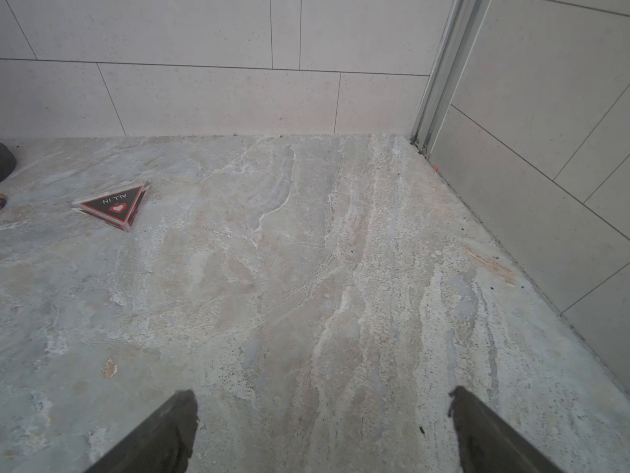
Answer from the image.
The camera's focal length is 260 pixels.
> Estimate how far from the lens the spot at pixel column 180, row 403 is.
84 millimetres
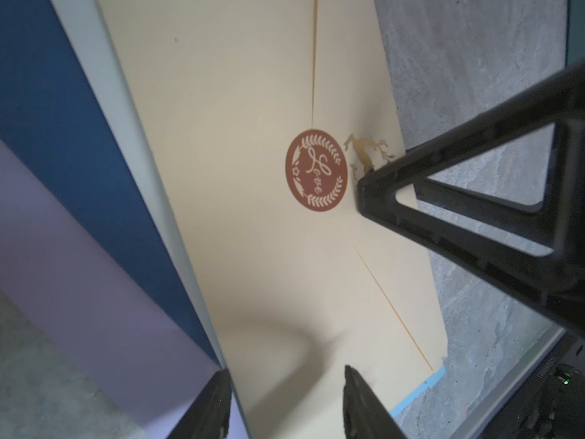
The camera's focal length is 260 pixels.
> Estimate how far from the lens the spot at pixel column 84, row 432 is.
86 millimetres
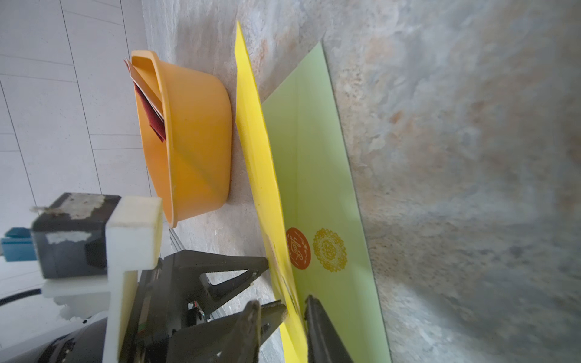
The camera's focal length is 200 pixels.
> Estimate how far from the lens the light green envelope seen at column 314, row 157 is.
132 millimetres
